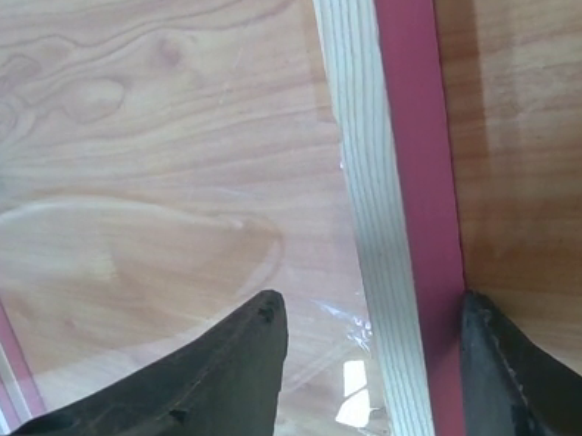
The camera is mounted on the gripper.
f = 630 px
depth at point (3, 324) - 0.391 metres
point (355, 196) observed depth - 0.142 metres
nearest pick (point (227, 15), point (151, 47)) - Point (227, 15)
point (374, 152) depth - 0.133 metres
